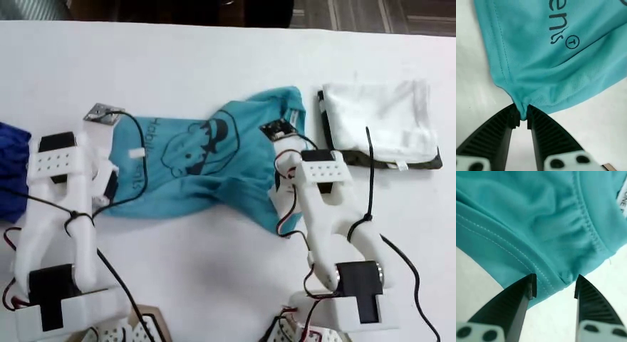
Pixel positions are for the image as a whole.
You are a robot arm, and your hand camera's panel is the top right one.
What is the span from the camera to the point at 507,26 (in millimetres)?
135

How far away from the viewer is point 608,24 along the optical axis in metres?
0.143

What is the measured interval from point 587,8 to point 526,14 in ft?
0.164

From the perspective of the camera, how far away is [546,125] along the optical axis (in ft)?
0.345

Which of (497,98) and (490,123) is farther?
(497,98)

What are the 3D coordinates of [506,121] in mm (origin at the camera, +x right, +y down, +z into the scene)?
(-24, 25, 109)

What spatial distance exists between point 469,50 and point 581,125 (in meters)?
0.145

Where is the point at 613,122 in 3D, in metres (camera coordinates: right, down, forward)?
(0.083, 0.042, 0.192)

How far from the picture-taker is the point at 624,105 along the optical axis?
18.4 centimetres

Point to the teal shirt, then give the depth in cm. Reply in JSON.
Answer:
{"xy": [559, 53], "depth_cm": 14.8}

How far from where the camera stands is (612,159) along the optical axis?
8.50 inches

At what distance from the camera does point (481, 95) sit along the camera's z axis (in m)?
0.166

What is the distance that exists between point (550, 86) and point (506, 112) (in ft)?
0.177

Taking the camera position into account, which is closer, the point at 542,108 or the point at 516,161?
the point at 542,108

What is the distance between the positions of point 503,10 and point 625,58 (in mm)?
117

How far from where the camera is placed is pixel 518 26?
0.135 meters

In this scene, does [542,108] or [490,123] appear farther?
[542,108]

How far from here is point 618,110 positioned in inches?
7.32
